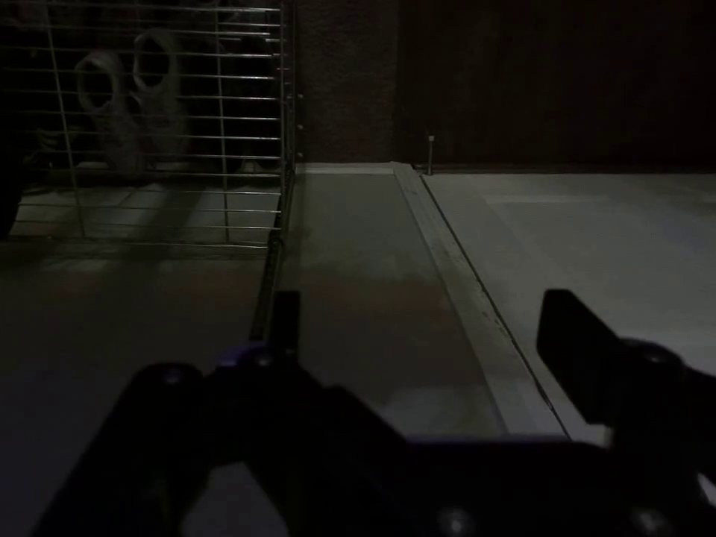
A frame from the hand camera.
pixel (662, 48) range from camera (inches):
57.9
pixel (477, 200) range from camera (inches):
51.0
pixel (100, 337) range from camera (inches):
27.9
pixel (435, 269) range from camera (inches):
37.2
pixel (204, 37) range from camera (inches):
47.9
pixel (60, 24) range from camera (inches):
46.6
